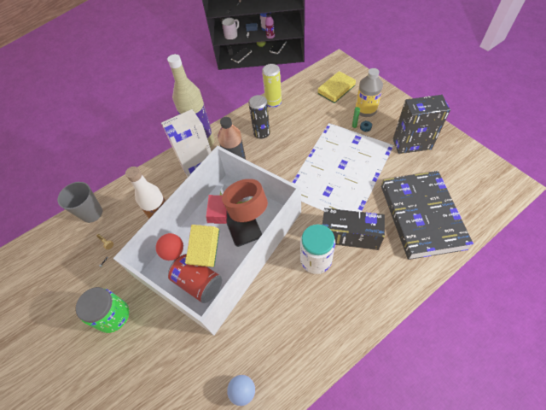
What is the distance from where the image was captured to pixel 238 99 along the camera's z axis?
7.816ft

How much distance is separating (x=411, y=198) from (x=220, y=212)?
0.491 metres

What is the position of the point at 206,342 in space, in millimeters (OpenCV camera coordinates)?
(-150, 312, 825)

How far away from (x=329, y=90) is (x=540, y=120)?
65.61 inches

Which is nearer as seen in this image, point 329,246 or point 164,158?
point 329,246

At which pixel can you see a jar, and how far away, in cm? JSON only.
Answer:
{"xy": [102, 310], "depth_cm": 77.5}

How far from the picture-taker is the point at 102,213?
1.026 m

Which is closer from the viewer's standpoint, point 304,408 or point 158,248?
point 304,408

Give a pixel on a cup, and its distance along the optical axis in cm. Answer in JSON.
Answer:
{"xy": [76, 198], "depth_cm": 100.0}

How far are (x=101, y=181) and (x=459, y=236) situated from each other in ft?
6.229

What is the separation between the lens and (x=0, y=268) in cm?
95.8

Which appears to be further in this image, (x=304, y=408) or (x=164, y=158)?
(x=164, y=158)

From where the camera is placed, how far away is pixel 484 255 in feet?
5.643

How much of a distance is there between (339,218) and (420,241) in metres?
0.202

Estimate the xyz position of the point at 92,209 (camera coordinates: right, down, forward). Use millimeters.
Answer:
(-482, 13, 975)

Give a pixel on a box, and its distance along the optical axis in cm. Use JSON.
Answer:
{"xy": [355, 228], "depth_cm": 86.5}

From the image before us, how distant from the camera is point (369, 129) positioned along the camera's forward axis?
111.0cm

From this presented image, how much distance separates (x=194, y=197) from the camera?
38.50 inches

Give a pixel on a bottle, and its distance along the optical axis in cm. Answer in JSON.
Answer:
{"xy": [230, 137], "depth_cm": 96.2}

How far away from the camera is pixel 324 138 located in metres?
1.115

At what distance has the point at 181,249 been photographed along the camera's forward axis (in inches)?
33.29
